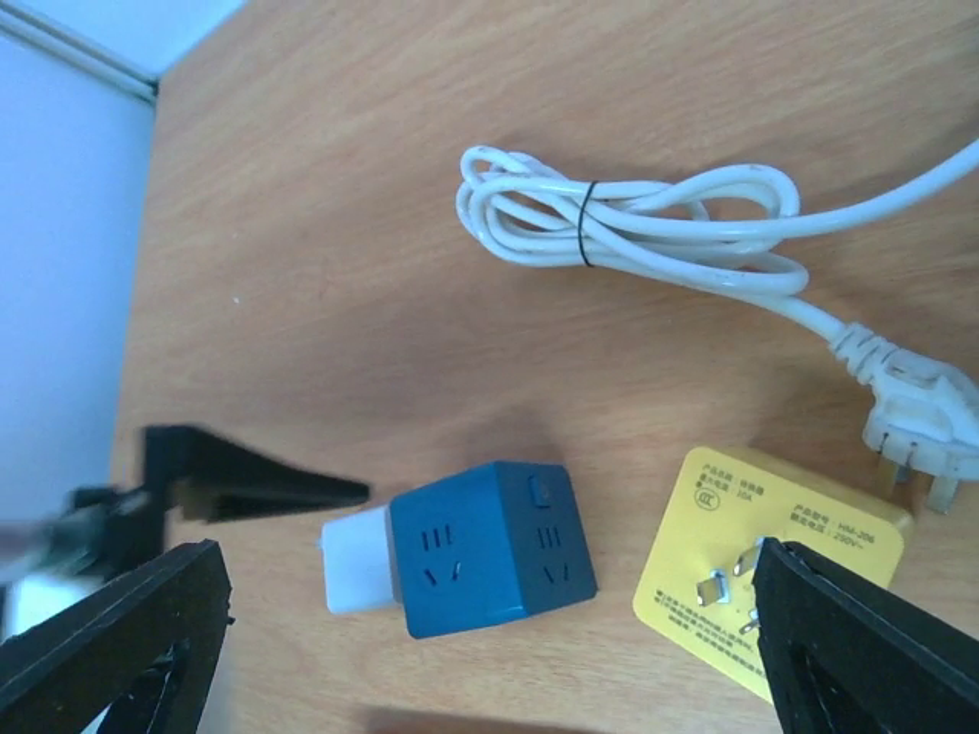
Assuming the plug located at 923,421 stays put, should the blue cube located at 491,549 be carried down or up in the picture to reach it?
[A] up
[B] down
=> [A] up
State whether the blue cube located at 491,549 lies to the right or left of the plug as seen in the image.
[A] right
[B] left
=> [B] left
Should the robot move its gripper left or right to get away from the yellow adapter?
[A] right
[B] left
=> [B] left
